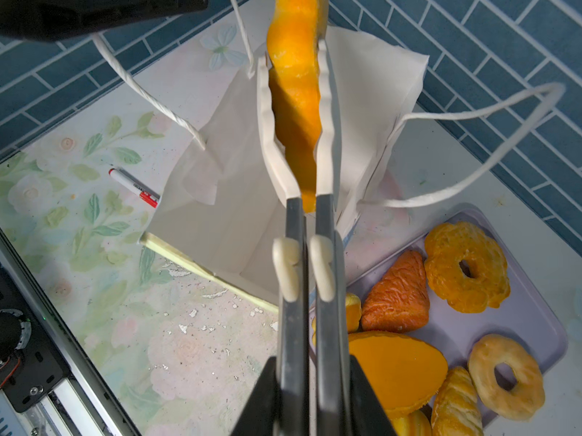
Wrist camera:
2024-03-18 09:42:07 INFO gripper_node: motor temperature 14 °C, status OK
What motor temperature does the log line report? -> The log line reports a motor temperature of 14 °C.
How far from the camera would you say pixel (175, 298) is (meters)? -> 0.403
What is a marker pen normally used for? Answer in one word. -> Writing
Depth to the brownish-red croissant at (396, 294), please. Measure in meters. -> 0.356
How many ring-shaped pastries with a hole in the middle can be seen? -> Two
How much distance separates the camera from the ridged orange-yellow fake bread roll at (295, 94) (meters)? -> 0.137
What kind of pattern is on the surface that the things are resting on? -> Flowers and leaves
